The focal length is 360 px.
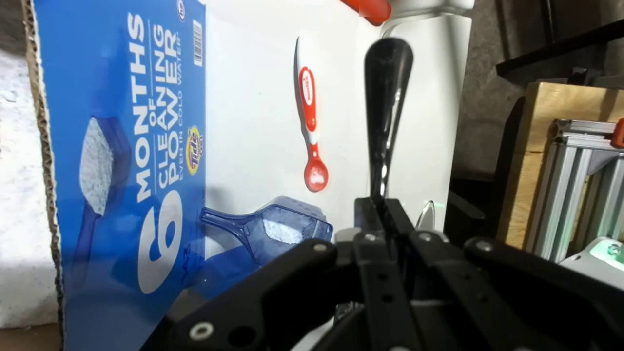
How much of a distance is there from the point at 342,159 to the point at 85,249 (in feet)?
0.893

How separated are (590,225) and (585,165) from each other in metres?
0.097

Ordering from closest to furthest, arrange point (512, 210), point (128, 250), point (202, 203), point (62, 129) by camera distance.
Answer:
1. point (62, 129)
2. point (128, 250)
3. point (202, 203)
4. point (512, 210)

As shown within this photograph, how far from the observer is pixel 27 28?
14.7 cm

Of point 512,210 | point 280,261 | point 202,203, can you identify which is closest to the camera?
point 280,261

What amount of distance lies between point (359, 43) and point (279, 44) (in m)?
0.086

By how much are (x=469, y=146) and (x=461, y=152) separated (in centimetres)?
3.9

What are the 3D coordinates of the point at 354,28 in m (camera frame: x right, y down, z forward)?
(0.043, -0.160, 0.382)

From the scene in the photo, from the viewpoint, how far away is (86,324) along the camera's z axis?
195mm

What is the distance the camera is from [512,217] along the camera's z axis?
0.545 m

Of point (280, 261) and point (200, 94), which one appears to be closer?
point (280, 261)

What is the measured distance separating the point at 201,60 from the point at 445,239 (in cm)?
32.9

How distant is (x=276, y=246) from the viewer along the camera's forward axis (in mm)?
387

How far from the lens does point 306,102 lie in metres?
0.380

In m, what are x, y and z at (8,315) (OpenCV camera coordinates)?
(-0.260, 0.117, 0.304)

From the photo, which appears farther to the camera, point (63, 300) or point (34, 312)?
point (34, 312)

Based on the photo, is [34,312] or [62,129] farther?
[34,312]

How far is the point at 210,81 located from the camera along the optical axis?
390 mm

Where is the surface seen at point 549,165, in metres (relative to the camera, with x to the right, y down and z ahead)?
(0.341, -0.019, 0.521)

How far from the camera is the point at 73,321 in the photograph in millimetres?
184

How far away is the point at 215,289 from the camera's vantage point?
1.240 ft

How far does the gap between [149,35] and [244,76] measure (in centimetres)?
13.9

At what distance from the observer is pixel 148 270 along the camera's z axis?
0.904 feet
